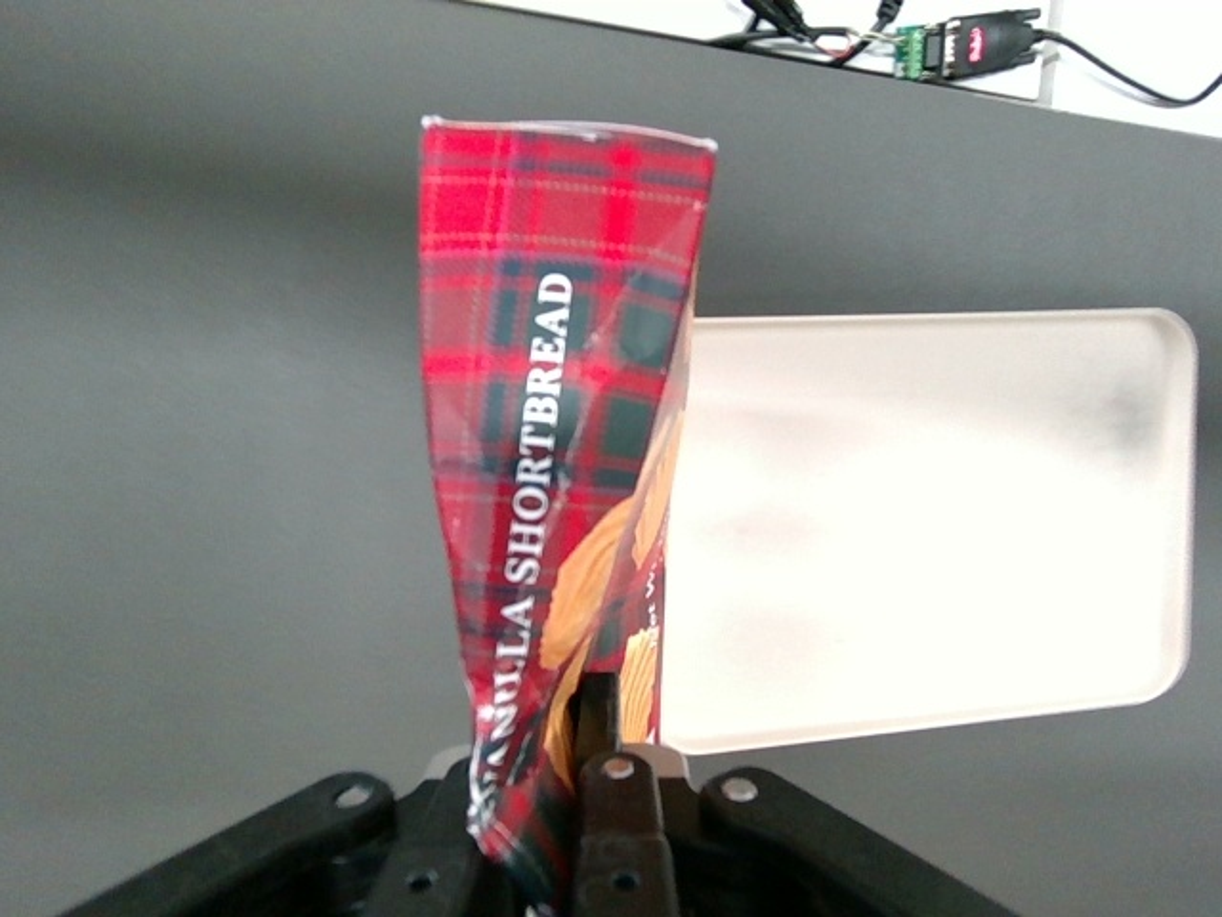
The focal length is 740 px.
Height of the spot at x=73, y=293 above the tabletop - 0 mm
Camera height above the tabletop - 436 mm
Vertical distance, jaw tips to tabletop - 278 mm
